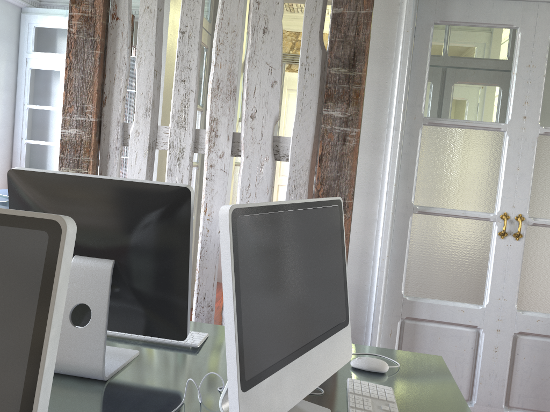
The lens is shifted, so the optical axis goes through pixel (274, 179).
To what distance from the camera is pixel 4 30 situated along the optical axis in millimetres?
5557

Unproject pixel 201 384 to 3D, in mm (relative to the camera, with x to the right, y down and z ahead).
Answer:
(-175, 489, 1129)

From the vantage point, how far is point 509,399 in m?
2.20

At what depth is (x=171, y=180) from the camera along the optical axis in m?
2.34

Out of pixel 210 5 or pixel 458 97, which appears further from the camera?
pixel 210 5

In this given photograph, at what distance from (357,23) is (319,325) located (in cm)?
152

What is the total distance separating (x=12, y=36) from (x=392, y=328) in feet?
18.4

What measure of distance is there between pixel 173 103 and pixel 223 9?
0.51 m

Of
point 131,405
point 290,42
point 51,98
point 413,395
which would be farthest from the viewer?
point 51,98

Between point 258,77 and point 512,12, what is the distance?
3.85 feet

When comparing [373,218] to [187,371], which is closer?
[187,371]

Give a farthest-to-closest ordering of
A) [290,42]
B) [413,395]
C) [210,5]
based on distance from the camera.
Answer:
[290,42]
[210,5]
[413,395]

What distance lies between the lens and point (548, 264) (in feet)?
7.08

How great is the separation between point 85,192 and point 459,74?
1.72m

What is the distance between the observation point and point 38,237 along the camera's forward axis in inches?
22.5

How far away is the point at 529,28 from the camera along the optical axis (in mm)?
2107

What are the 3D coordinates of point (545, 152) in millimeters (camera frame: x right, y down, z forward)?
(1218, -123, 2137)

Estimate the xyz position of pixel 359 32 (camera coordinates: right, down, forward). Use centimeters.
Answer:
(38, -67, 216)

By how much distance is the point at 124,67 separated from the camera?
2.34 metres

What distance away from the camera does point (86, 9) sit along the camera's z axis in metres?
2.31

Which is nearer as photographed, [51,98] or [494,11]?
[494,11]

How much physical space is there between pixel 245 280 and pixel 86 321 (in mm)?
635

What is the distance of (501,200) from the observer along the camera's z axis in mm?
2156
